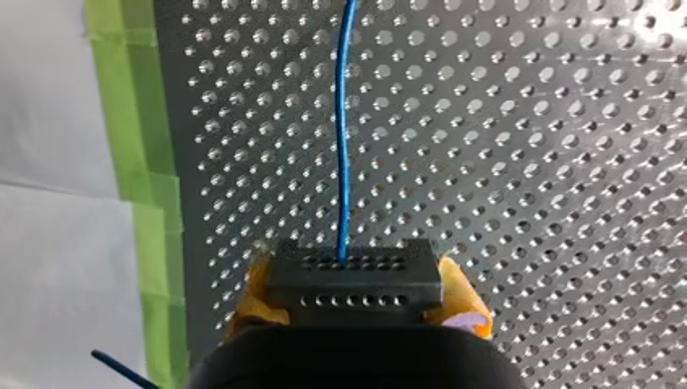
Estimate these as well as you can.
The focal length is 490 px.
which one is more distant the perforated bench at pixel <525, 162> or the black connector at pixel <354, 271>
The perforated bench, I'd say.
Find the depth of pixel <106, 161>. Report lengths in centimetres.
It's 37.5cm away.
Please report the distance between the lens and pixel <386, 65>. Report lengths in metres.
Estimated at 0.312m.
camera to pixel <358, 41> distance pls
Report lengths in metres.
0.309m, roughly.
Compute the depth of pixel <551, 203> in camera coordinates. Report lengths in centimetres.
Somewhere near 32.7cm.
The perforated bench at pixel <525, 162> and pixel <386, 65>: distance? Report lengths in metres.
Just about 0.110m.
